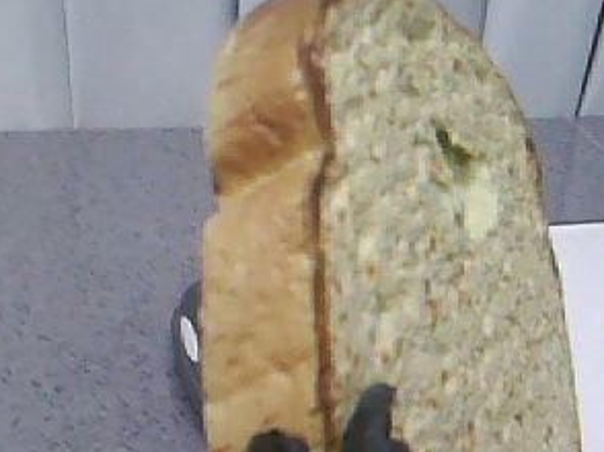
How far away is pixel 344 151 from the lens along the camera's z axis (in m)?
0.134

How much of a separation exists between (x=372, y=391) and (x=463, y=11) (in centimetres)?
67.1

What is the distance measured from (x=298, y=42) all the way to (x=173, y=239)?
46.8cm

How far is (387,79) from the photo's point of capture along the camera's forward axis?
0.487 ft

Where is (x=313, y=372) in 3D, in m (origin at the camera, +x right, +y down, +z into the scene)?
(0.001, 0.018, 0.121)

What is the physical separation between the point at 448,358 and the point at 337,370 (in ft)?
0.104

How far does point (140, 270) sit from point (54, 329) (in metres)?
0.070

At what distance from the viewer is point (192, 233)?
60.1 cm

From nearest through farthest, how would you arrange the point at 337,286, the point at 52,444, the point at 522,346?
the point at 337,286
the point at 522,346
the point at 52,444

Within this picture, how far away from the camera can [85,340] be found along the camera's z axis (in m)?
0.497

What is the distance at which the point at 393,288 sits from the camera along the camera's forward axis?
13.9 centimetres

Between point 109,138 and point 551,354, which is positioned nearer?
point 551,354

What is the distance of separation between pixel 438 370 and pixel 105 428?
32.0 centimetres

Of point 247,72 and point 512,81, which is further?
point 512,81

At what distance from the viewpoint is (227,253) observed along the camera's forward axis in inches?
5.16

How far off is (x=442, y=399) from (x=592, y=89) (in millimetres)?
710

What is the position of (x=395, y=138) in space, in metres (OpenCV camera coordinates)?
(0.014, -0.013, 0.148)

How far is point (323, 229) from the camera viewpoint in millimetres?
126

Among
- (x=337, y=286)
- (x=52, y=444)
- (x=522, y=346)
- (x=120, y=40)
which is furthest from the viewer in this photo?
(x=120, y=40)

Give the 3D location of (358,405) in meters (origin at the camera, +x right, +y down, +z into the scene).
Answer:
(0.007, 0.023, 0.125)

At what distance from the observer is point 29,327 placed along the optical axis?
505 millimetres

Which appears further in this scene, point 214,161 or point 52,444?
point 52,444

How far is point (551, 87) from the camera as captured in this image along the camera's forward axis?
31.48 inches
